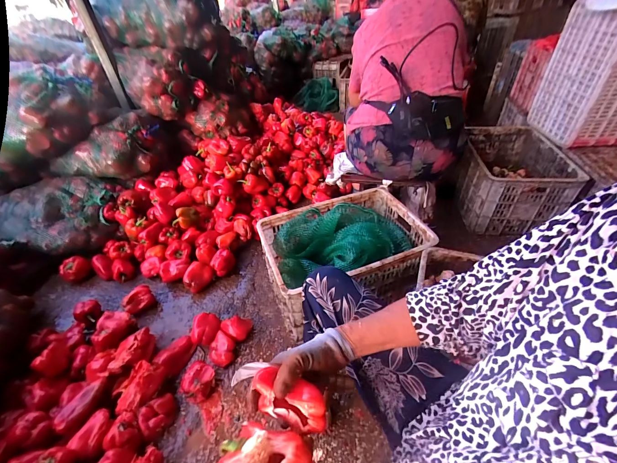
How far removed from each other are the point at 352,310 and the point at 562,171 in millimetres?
1219

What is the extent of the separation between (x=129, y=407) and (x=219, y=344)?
0.278m

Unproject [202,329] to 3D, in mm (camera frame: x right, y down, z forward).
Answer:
(-352, 325, 954)

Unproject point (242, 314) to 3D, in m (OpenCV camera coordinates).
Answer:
(-0.245, 0.311, 1.066)

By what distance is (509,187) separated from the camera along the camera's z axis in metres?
1.118

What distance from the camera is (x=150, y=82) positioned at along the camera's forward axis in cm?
132.1

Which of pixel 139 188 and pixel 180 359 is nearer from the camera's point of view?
pixel 180 359

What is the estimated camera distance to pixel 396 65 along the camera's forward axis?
0.870 metres

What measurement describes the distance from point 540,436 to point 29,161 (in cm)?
178.0

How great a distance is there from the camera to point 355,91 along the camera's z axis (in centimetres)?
112.5

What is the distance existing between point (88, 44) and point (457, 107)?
1675 mm

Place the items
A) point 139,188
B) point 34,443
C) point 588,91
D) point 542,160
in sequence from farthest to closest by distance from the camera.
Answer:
point 139,188
point 542,160
point 588,91
point 34,443

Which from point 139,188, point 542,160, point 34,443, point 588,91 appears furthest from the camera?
point 139,188

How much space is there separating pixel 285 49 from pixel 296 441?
7.603 ft

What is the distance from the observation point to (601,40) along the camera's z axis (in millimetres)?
1053

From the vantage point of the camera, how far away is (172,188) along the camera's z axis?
4.534 ft

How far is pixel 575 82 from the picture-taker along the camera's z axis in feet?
3.830

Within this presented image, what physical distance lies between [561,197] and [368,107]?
842mm

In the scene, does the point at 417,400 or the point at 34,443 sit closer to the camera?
the point at 417,400

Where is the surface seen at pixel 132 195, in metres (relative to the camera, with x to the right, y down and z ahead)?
(-0.825, -0.170, 1.341)

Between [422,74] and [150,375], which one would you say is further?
[422,74]

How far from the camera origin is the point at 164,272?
1134 millimetres

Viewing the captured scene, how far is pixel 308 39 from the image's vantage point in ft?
6.859
